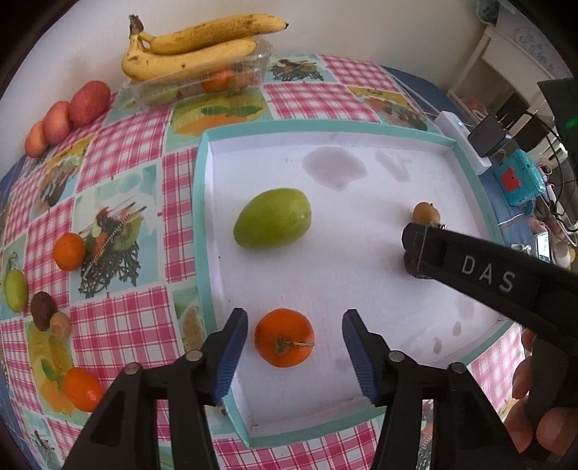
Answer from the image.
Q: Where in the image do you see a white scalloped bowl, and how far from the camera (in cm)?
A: I'd need a view that shows the white scalloped bowl, and this one doesn't.
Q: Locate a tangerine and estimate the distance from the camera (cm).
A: 284,337, 11 cm
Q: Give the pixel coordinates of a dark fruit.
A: 412,266
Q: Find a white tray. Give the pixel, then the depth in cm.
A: 361,289, 16 cm
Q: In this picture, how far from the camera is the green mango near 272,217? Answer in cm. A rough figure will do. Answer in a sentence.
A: The distance from the camera to the green mango near 272,217 is 13 cm.
